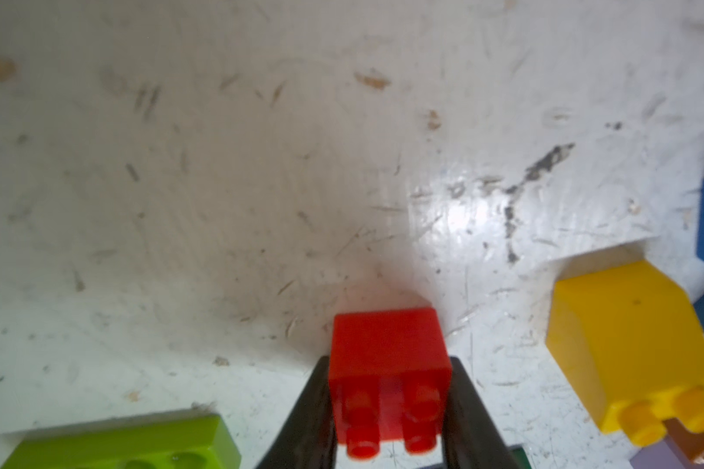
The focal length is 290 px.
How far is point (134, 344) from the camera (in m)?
0.083
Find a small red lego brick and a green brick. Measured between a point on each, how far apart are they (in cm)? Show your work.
Small red lego brick: pixel (389, 377), depth ≈ 7.3 cm
Green brick: pixel (192, 442), depth ≈ 9.6 cm
Offset across the image ≈ 7.3 cm
Depth offset = 9.6 - 7.3 = 2.3 cm
Distance = √(offset across the image² + depth offset²) = √(7.3² + 2.3²) = 7.7 cm
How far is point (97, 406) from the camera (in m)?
0.093
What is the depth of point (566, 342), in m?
0.095
